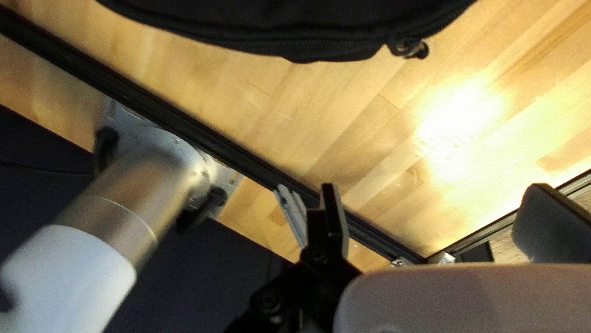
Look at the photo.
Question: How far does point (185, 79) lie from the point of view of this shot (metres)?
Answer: 0.350 m.

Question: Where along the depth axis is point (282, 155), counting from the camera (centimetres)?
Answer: 38.8 cm.

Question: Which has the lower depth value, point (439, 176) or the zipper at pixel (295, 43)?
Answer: The zipper at pixel (295, 43).

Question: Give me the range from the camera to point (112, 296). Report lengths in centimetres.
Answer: 27.9 cm.

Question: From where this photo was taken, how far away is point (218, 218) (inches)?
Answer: 19.4 in.

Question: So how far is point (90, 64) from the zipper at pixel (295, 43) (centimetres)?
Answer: 28.8 cm.

